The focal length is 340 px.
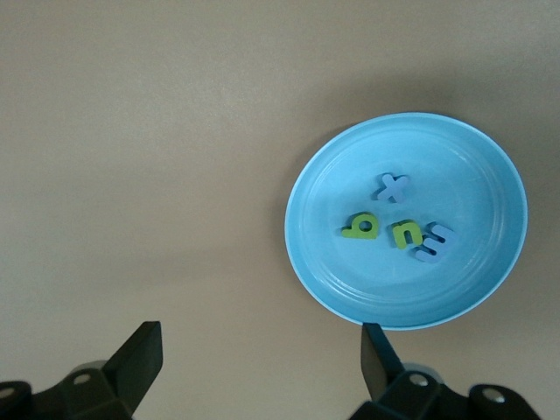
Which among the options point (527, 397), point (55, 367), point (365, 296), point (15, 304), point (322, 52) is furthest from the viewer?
point (55, 367)

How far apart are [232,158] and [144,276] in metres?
0.168

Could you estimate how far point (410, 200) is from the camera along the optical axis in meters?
0.304

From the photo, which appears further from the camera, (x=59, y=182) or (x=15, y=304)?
(x=15, y=304)

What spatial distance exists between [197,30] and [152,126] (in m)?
0.093

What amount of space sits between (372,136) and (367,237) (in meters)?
0.090

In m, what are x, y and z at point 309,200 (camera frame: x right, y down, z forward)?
(0.024, -0.012, 0.310)

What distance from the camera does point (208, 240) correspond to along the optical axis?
34.6 centimetres

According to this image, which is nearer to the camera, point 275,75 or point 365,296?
point 275,75

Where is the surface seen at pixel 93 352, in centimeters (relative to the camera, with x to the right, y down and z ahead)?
(-23.4, 17.1, 41.4)

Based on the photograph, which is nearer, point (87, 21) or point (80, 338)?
point (87, 21)

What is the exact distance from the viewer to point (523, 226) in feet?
0.895

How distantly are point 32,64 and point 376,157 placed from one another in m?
0.323

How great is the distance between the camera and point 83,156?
33.2 cm

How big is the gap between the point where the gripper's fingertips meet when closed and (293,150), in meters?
0.187

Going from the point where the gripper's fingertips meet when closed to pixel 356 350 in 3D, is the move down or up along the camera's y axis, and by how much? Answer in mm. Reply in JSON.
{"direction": "down", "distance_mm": 86}

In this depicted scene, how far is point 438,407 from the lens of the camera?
0.096 metres

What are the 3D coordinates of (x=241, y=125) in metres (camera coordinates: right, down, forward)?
(-0.037, -0.079, 0.305)

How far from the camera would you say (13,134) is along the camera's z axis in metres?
0.333

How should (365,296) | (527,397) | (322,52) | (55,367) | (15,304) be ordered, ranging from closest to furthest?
(322,52) < (365,296) < (527,397) < (15,304) < (55,367)

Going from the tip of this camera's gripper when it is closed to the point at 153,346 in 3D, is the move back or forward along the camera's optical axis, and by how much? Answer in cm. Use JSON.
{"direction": "back", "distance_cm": 2.2}

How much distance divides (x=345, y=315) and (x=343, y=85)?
0.688ft

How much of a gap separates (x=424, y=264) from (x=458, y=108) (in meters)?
0.142

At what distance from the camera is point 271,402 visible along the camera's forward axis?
406mm

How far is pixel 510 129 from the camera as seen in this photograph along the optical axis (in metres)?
0.279

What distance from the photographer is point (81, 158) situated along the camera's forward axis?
1.093ft

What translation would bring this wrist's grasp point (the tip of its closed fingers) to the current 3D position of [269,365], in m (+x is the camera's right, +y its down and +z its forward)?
(-0.004, 0.112, 0.224)
